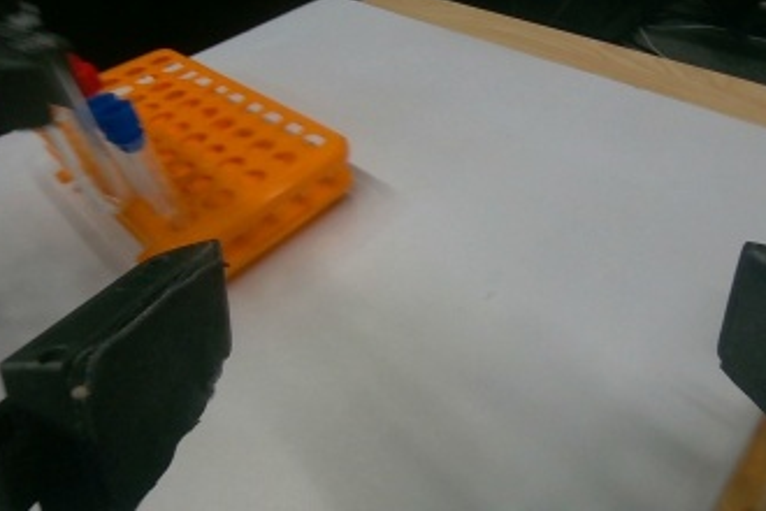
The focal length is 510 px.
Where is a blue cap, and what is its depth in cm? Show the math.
Position in the image: (112, 110)
Opposite edges: (102, 131), (135, 114)
Span in the image = √((135 − 102)² + (131 − 114)²) = 37 px
Physical span ≈ 1.6 cm
Depth = focal length × physical span ÷ span in the image = 510 × 1.6 ÷ 37 = 22.1 cm
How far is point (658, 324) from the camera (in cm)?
25.2
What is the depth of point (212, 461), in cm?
22.4
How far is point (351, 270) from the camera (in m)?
0.297
